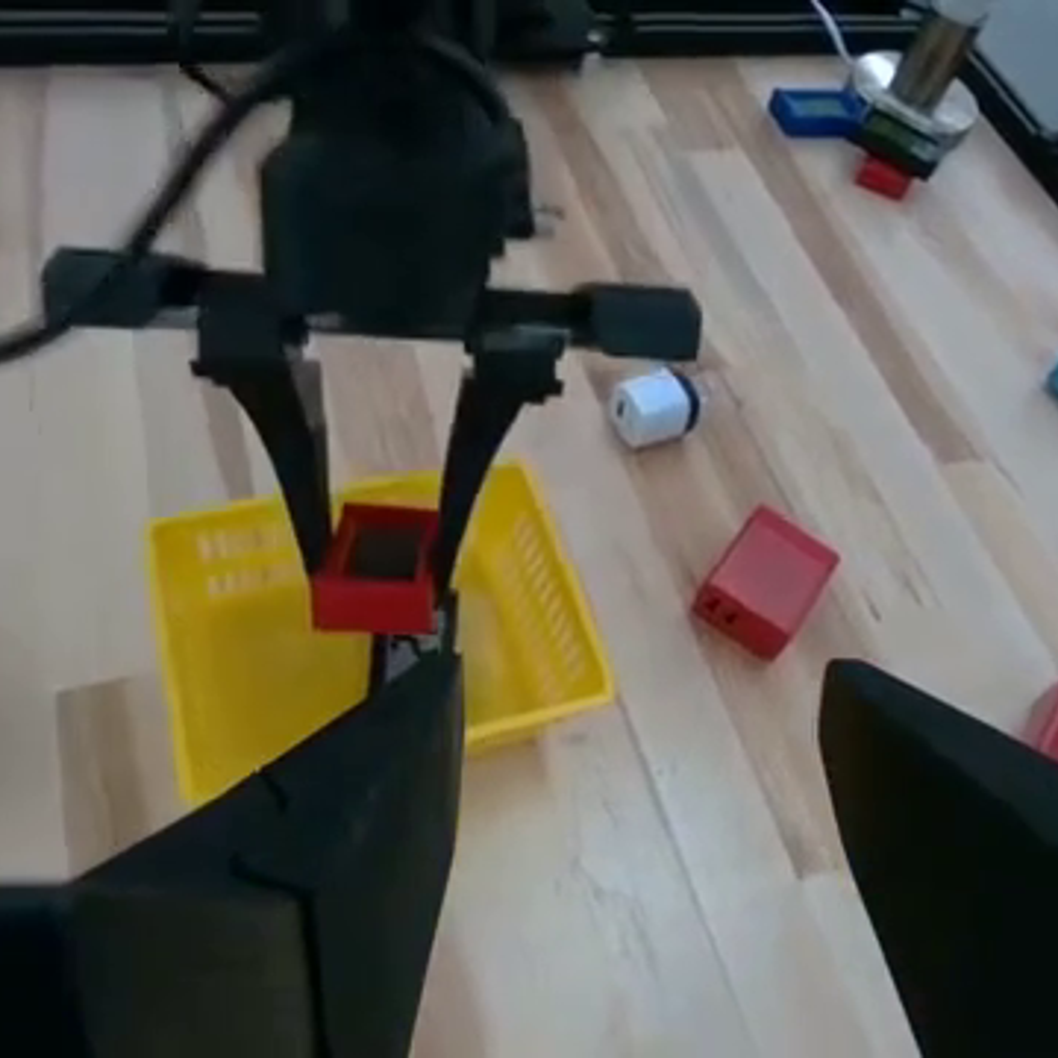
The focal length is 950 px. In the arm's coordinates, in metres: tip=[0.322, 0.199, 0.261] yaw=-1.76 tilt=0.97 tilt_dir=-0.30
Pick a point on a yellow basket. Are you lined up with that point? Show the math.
Yellow basket: pixel (265, 677)
Spot straight below the gripper: (465, 1020)
Offset right in the image ~ -0.088 m
Offset up in the image ~ 0.122 m
Image right, in the arm's axes = (cos(yaw), sin(yaw)) = (cos(-1.76), sin(-1.76)) = (-0.188, -0.982)
Image up, in the arm's axes = (-sin(yaw), cos(yaw)) = (0.982, -0.188)
Move = offset right * image right + offset up * image up = -0.088 * (-0.188, -0.982) + 0.122 * (0.982, -0.188) = (0.136, 0.063) m
Goal = tip + move = (0.322, 0.199) + (0.136, 0.063) = (0.458, 0.262) m
Length of the move = sqrt(0.136**2 + 0.063**2) = 0.150 m
Lined up (within 0.02 m)? 0.150 >= 0.02, so no
